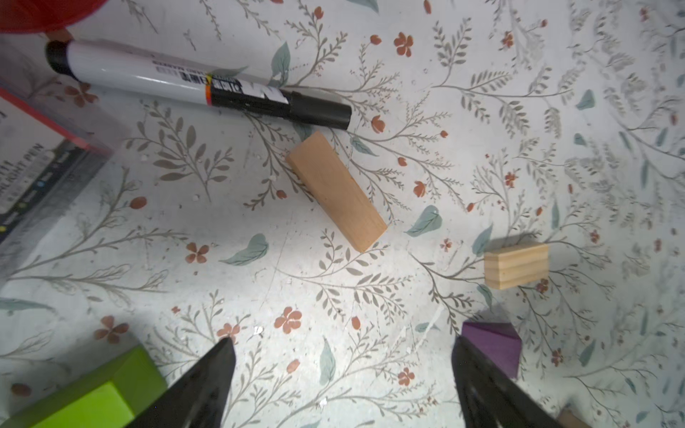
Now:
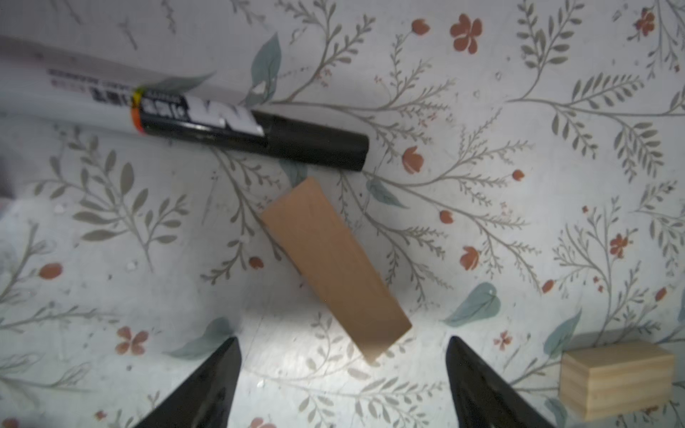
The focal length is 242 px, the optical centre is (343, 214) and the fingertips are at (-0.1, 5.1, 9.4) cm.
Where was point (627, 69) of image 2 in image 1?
[500, 67]
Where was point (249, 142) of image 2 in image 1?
[278, 108]
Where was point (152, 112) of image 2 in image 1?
[219, 88]
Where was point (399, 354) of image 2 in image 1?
[380, 256]
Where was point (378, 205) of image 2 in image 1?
[358, 154]
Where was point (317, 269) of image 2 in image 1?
[326, 191]
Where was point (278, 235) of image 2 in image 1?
[300, 168]
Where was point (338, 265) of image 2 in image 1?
[339, 188]
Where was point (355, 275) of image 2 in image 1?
[350, 194]
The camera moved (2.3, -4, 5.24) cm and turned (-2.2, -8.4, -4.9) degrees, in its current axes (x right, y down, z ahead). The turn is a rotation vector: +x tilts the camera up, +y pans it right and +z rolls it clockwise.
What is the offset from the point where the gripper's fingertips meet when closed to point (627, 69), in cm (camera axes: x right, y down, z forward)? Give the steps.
Same point in image 1: (500, 67)
Lens distortion: small
Without the rotation = (500, 67) rotated by (2.2, 8.4, 4.9) degrees = (576, 52)
Disparity in x = 576 − 627 = -51 px
Pixels from centre = 576 − 343 = 233 px
Depth = (focal length × move right − pixels from centre × move ahead) / disparity = (242 × 2.3 − 233 × 5.24) / (-51) = (556.6 − 1220.92) / (-51) = -664.32 / (-51) = 13.0 cm
Right of the camera ≈ 15.3 cm
Down from the camera ≈ -7.3 cm
From the fingertips = (right, down, depth) − fingertips = (15.3, -7.3, 13.0) − (-0.1, 5.1, 9.4) = (15.4, -12.4, 3.6) cm
Between the fingers? no
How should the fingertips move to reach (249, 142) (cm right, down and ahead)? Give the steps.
Same point in image 1: (278, 108)
Lens distortion: small
Without the rotation = (278, 108) rotated by (2.2, 8.4, 4.9) degrees = (324, 96)
Disparity in x = 324 − 249 = 75 px
Pixels from centre = 324 − 343 = -19 px
Depth = (focal length × move right − pixels from centre × move ahead) / disparity = (242 × 2.3 − (-19) × 5.24) / 75 = (556.6 − (-99.56)) / 75 = 656.16 / 75 = 8.7 cm
Right of the camera ≈ -3.4 cm
Down from the camera ≈ -2.4 cm
From the fingertips = (right, down, depth) − fingertips = (-3.4, -2.4, 8.7) − (-0.1, 5.1, 9.4) = (-3.3, -7.5, -0.7) cm
Between the fingers? no
